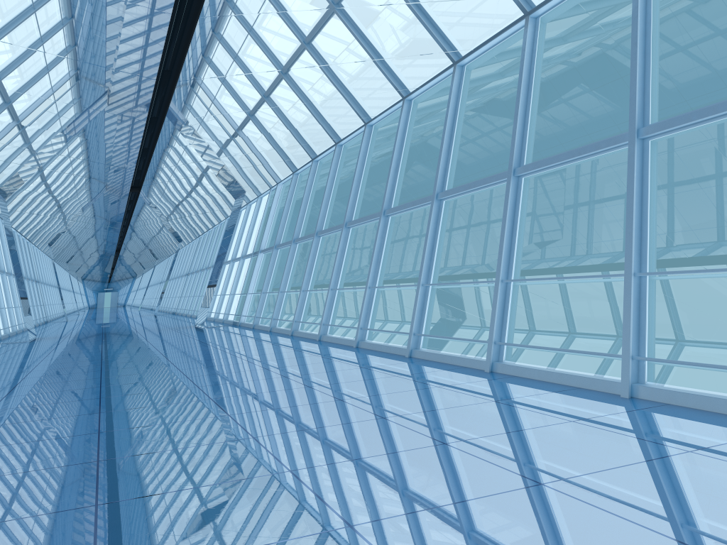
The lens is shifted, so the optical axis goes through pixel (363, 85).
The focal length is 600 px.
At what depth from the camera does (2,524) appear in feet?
9.34

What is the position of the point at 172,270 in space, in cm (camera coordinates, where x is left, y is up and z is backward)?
(1168, -1128, -3669)

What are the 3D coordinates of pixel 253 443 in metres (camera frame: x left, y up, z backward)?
(0.74, -2.44, -4.08)

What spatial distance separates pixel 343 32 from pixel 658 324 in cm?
4654

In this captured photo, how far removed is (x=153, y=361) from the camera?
975cm

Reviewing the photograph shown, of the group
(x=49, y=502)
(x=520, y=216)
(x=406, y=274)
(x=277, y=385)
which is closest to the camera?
(x=49, y=502)

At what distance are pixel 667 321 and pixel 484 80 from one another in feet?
73.0

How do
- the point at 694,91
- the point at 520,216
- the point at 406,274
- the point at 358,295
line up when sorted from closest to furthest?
the point at 358,295 → the point at 406,274 → the point at 520,216 → the point at 694,91

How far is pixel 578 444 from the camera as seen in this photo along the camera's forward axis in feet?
11.8

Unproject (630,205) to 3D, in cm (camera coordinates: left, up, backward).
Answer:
(-244, -110, -550)

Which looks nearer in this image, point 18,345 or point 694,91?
point 18,345

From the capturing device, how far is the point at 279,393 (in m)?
6.02

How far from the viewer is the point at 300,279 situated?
30.1 meters

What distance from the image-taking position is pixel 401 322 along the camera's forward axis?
31.3 meters

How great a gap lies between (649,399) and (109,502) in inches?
154

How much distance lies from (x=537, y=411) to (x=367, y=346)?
18.5 feet

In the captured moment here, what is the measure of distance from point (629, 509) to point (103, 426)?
4.15 m

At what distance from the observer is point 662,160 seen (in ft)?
161

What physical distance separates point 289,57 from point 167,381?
425cm

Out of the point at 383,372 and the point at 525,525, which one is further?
the point at 383,372

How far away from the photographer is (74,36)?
659cm

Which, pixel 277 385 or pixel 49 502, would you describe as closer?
pixel 49 502

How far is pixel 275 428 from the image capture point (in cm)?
448
